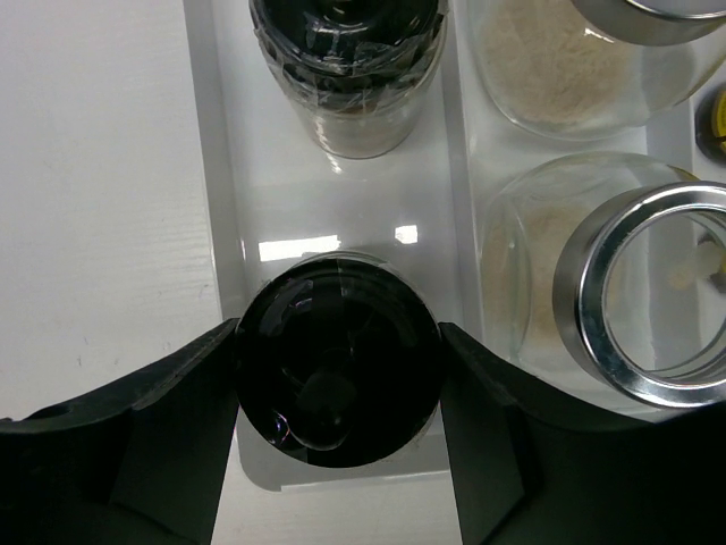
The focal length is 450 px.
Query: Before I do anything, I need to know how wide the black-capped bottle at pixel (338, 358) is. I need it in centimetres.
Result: approximately 5.8 cm
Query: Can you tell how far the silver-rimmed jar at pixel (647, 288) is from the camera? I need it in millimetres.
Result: approximately 229 mm
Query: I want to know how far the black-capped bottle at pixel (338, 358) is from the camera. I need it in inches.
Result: approximately 4.5 in
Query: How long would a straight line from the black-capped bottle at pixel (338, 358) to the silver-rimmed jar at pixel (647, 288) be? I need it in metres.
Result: approximately 0.195 m
